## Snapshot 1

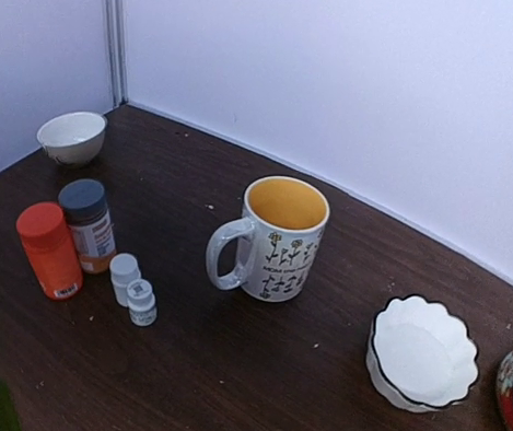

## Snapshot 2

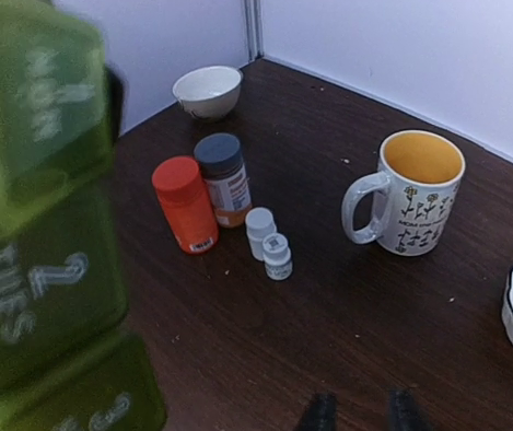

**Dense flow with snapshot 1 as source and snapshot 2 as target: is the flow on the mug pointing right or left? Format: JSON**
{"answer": "right"}

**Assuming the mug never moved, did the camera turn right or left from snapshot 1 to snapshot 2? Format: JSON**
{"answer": "left"}

